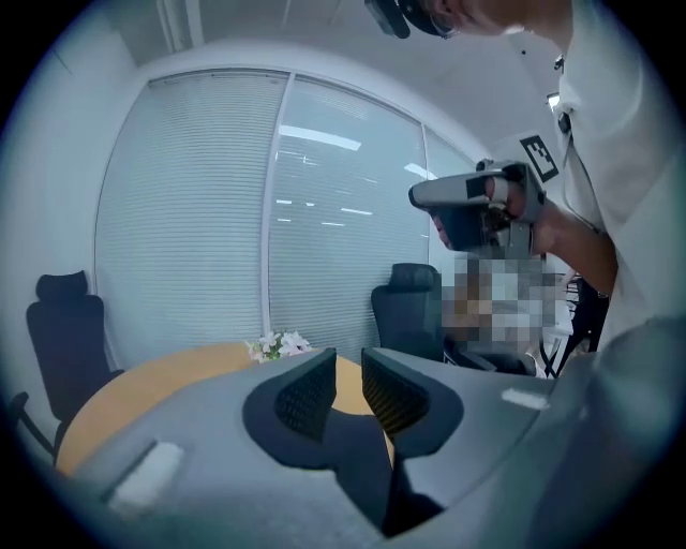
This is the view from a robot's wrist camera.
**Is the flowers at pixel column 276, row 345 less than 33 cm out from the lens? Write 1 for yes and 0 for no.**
0

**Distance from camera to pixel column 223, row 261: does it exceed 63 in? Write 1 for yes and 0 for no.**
0

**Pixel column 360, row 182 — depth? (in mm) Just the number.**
877

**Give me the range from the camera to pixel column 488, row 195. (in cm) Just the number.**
13

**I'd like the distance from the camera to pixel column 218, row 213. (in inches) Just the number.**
25

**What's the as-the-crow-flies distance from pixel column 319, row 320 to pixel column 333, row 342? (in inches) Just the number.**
7

